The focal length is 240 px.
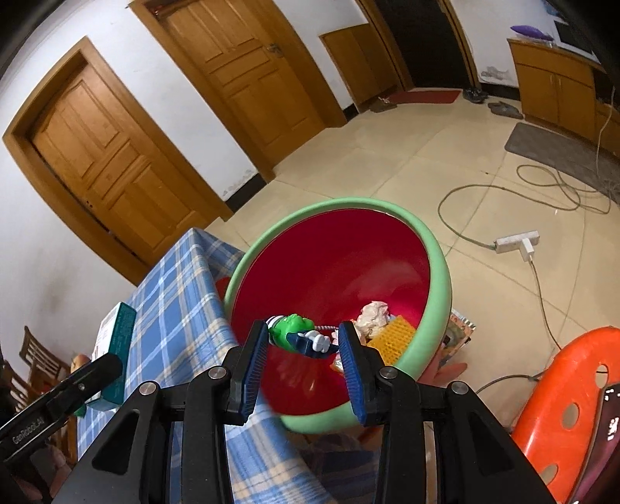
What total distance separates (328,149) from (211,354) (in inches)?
72.34

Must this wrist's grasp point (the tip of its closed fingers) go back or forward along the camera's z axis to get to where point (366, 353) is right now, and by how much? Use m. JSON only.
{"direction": "back", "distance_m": 0.039}

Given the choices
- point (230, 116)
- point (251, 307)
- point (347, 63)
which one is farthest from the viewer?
point (347, 63)

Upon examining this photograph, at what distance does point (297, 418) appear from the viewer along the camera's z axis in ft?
0.47

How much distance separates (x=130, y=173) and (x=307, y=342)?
200.8 cm

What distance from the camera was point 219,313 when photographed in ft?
0.77

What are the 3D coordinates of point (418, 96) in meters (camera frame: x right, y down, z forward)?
(1.101, -1.636, 1.697)

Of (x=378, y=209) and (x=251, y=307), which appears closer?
(x=378, y=209)

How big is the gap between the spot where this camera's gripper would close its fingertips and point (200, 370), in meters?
0.13

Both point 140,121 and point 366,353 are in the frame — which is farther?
point 140,121

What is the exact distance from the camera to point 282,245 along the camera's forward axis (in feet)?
1.02

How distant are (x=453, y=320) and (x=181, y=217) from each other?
198.4cm

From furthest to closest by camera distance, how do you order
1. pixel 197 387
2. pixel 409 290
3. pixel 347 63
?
1. pixel 347 63
2. pixel 409 290
3. pixel 197 387

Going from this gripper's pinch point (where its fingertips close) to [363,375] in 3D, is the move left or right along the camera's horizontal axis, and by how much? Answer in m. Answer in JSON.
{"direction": "right", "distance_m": 0.020}

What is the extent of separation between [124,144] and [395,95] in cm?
259.3

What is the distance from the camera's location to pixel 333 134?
6.128 ft

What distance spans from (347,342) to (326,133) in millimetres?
2231

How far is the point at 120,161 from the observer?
1.30 m

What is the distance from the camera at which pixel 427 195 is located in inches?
36.70

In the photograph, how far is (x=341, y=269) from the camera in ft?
1.15

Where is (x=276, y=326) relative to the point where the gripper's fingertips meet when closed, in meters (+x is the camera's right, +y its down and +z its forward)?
(-0.017, -0.003, -0.001)

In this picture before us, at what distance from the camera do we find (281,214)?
4.674 ft

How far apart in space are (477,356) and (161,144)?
6.430 feet

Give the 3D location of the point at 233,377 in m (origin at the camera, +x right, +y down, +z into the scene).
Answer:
(-0.025, 0.039, 0.076)

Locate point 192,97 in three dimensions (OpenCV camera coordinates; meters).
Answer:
(-0.773, -1.155, 1.210)

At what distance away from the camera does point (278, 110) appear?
1775 mm
